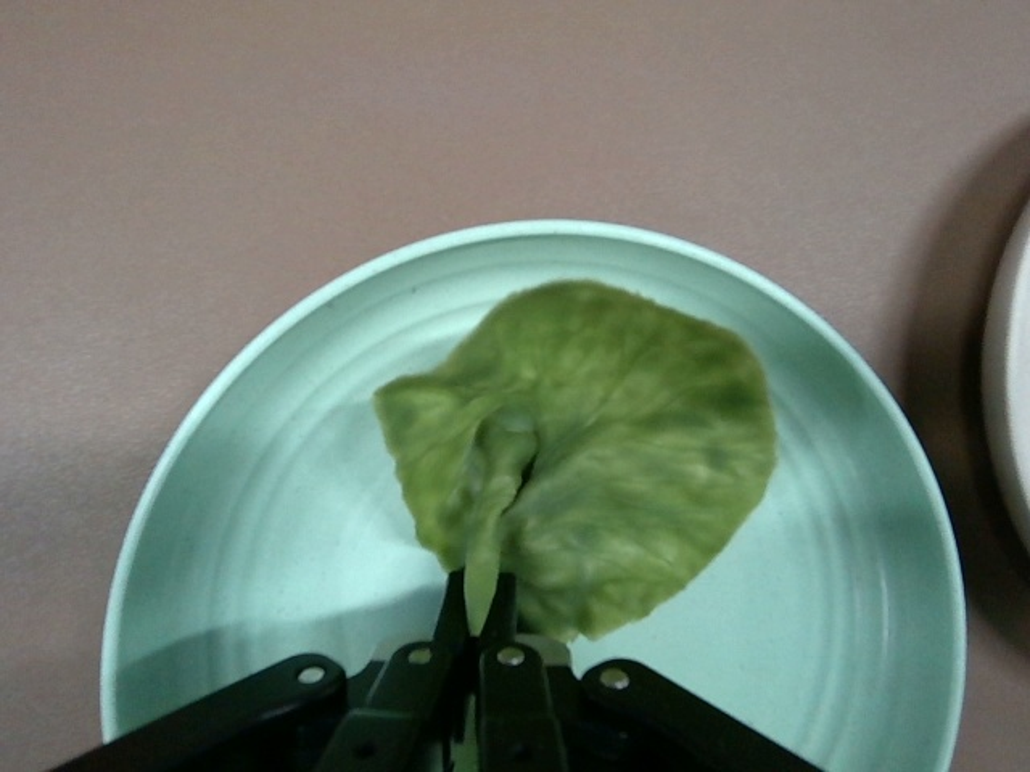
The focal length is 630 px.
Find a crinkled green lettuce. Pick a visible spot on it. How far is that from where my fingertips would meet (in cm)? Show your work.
Where the fingertips would meet: at (480, 628), depth ~ 16.4 cm
Crinkled green lettuce: at (585, 451), depth ~ 15.6 cm
Ahead = object depth - fingertip depth = 15.6 - 16.4 = -0.8 cm
Right of the fingertips ~ 2.6 cm
Down from the fingertips ~ -4.8 cm
Straight-line distance = sqrt(ahead**2 + right**2 + down**2) = sqrt((-0.8)**2 + 2.6**2 + (-4.8)**2) = 5.5 cm
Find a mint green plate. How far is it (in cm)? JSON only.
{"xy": [269, 550], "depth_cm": 15.0}
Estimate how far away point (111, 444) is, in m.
0.154
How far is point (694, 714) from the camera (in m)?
0.100
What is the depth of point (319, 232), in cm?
16.3
